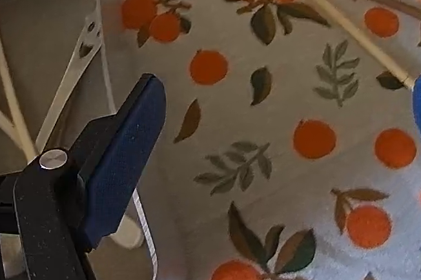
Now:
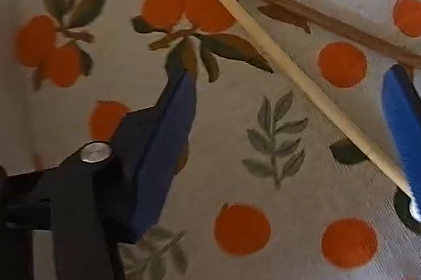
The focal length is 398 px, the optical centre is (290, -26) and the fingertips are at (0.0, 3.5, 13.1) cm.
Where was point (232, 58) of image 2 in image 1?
[301, 18]
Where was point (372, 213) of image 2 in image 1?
[412, 125]
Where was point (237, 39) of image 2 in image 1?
[303, 5]
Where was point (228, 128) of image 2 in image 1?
[301, 65]
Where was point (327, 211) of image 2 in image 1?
[377, 123]
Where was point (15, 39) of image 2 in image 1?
[120, 9]
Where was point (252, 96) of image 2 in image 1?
[318, 43]
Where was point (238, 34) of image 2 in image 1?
[304, 2]
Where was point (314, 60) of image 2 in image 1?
[361, 19]
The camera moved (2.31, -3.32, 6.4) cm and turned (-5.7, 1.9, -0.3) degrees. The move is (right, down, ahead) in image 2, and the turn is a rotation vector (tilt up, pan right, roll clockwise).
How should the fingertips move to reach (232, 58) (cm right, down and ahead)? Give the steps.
Same point in image 1: (301, 18)
Lens distortion: small
Corrected for the turn = (301, 18) rotated by (5.7, -1.9, 0.3) degrees = (288, -22)
Disparity in y = -22 - 58 = -80 px
Pixels from centre = -22 - (-26) = 4 px
Depth = (focal length · move down - pixels from centre · move ahead) / disparity = (398 · (-3.32) - 4 · 6.4) / (-80) = (-1321.36 - 25.6) / (-80) = -1346.96 / (-80) = 16.8 cm
Right of the camera = (x - centre x) · depth / focal length = (232 - 290) · 16.8 / 398 = -2.4 cm
Down from the camera = (y - centre y) · depth / focal length = (58 - (-26)) · 16.8 / 398 = 3.5 cm
From the fingertips = (right, down, depth) - fingertips = (-2.4, 3.5, 16.8) - (0.0, 3.5, 13.1) = (-2.4, 0.0, 3.7) cm
Between the fingers? no
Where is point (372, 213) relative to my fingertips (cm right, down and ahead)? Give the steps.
Same point in image 1: (412, 125)
Lens distortion: too large to triangulate
Estimated depth ≈ 13.0 cm
Right of the camera ≈ 3.1 cm
Down from the camera ≈ 9.1 cm
From the fingertips = (right, down, depth) - fingertips = (3.1, 9.1, 13.0) - (0.0, 3.5, 13.1) = (3.1, 5.6, -0.1) cm
Between the fingers? no
